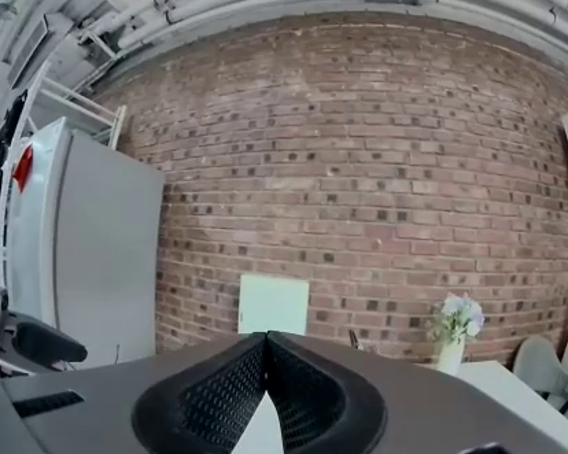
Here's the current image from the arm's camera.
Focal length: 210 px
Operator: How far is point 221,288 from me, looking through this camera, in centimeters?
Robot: 87.3 centimeters
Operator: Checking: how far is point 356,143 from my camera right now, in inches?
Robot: 31.1 inches
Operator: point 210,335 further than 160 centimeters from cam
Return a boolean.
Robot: False
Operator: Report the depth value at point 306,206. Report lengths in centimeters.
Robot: 81.8 centimeters
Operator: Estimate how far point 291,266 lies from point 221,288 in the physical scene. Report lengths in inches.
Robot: 13.0 inches
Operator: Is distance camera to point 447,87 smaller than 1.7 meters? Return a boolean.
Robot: True
